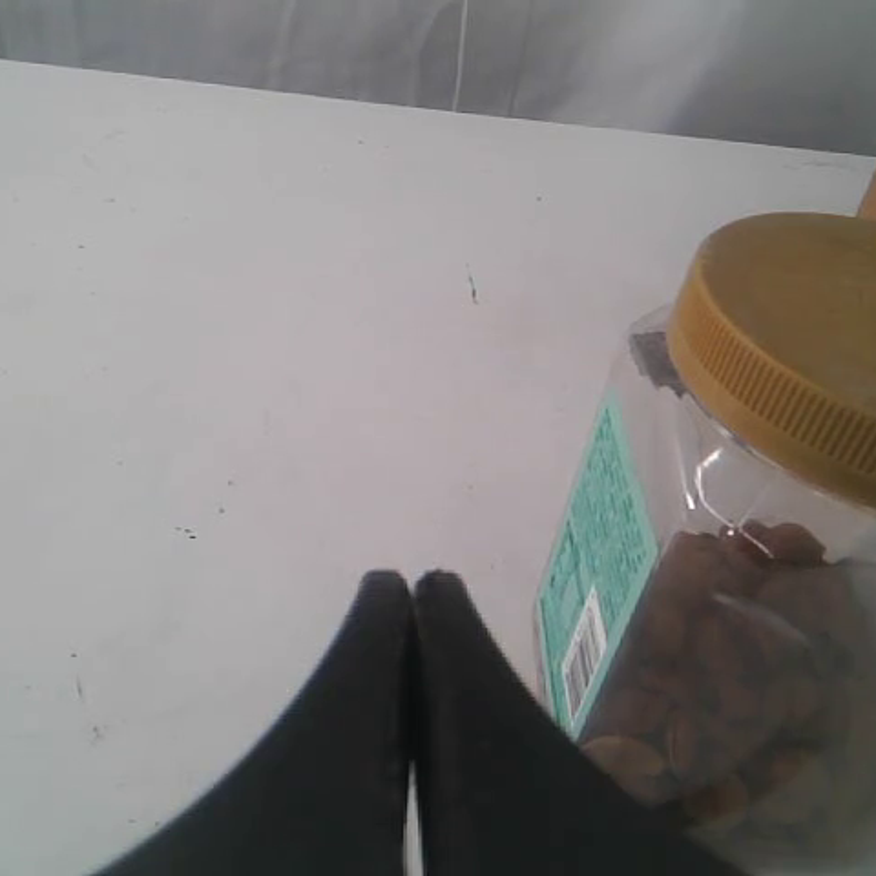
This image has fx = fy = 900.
Question: How far would my fingertips travel in a straight line to get to the jar? Use metres. Roughly is fine.
Answer: 0.10m

Question: Work out how far the gripper fingertips are from the lid near (827, 336). Use metres. Roughly is fine.
Answer: 0.11m

